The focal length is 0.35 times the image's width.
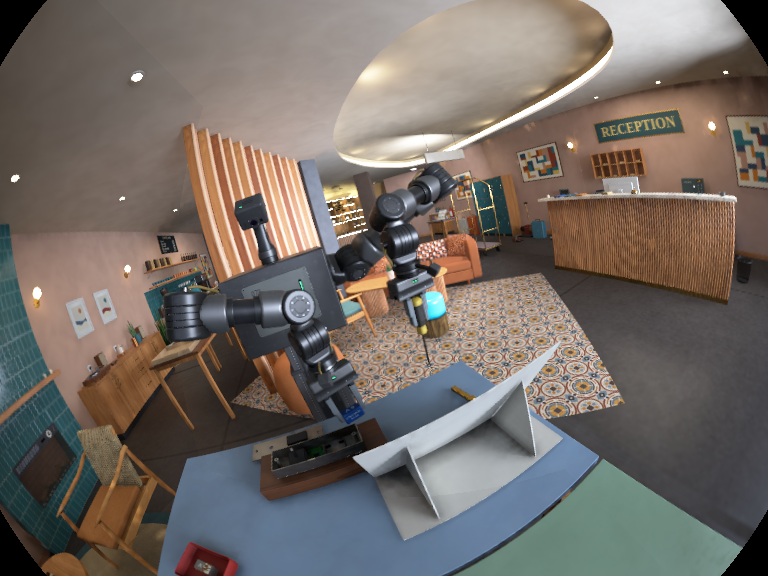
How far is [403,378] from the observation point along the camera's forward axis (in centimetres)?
228.8

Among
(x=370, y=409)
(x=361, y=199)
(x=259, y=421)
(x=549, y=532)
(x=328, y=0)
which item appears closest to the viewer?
(x=549, y=532)

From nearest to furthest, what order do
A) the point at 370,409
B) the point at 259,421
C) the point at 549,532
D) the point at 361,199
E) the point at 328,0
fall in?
the point at 549,532
the point at 370,409
the point at 328,0
the point at 259,421
the point at 361,199

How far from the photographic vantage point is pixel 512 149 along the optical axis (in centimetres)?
596.5

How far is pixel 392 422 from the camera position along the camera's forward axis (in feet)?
2.35

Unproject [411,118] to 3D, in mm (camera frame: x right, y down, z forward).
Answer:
(553, -3411, 4619)

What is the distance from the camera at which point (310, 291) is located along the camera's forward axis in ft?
2.63

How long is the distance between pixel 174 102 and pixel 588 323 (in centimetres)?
422.8

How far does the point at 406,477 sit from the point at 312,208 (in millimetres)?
5007

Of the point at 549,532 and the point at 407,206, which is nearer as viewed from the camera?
the point at 549,532

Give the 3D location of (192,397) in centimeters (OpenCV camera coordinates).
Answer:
(-254.2, 145.4, 270.4)

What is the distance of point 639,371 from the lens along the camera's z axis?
49.69 inches

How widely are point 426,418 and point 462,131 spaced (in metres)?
7.68

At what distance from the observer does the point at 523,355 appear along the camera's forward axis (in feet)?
6.72

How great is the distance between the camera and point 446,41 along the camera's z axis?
6.506 feet

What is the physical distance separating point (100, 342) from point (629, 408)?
232.25 inches

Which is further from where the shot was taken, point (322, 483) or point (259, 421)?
point (259, 421)

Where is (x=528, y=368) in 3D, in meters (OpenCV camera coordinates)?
(0.259, 0.144, 0.417)

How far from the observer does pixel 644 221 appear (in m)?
1.99

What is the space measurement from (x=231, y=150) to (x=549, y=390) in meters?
3.92

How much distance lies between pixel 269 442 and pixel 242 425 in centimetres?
184.1

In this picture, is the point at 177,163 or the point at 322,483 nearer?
the point at 322,483

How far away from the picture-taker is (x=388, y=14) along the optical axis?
1.20 metres
